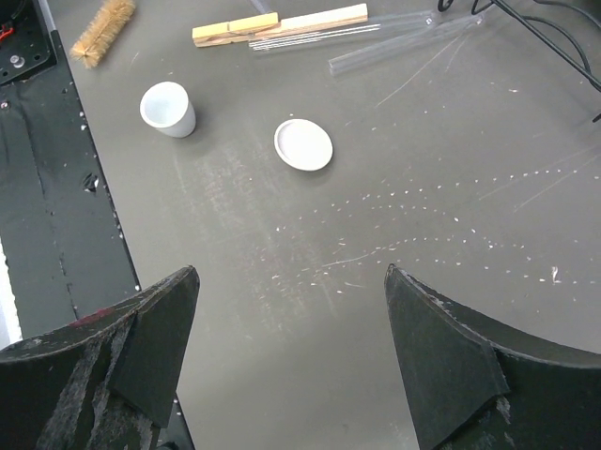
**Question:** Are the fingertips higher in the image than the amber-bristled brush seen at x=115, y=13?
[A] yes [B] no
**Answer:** B

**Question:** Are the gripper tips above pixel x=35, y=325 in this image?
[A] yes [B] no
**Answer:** A

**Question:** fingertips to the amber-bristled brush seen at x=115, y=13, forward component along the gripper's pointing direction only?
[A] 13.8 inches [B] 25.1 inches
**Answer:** A

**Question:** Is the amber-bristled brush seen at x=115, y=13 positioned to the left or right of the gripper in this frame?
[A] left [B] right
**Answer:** A

